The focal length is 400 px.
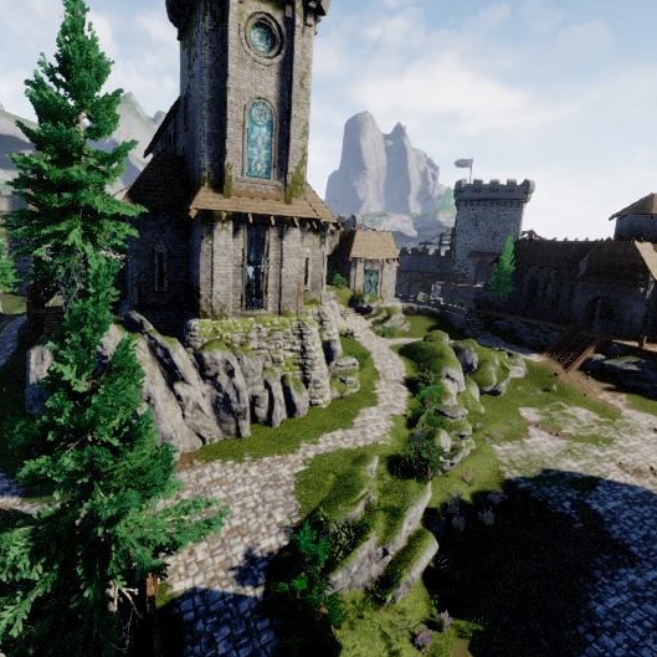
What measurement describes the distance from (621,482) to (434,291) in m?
53.0

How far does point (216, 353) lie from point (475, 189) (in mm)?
59245

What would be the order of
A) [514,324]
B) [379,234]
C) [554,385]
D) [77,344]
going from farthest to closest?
[379,234]
[514,324]
[554,385]
[77,344]

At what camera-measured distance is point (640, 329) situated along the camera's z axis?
37.7 m

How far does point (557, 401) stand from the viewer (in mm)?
32580

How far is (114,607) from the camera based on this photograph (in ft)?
34.2

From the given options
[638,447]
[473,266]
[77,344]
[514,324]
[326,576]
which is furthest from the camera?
[473,266]

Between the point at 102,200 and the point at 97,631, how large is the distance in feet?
48.0

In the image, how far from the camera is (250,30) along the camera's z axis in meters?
18.6

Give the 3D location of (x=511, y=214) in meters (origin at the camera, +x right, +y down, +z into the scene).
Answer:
(29.67, -18.84, 64.99)

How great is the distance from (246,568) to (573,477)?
18.1m

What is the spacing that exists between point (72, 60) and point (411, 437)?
22.3 m

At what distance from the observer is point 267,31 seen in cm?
1905

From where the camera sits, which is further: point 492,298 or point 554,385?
point 492,298

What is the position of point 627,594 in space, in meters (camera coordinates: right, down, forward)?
(10.83, 9.58, 15.61)

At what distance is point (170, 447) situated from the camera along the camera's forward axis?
10471 mm

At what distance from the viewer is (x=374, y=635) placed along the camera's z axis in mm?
12276

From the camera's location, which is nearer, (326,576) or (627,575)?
(326,576)

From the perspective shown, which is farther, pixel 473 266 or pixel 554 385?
pixel 473 266

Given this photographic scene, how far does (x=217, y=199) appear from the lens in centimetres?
1932

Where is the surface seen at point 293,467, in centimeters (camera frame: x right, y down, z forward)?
(-154, 594, 1755)

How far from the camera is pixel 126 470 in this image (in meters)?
9.99

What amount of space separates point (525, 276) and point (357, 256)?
21783 millimetres
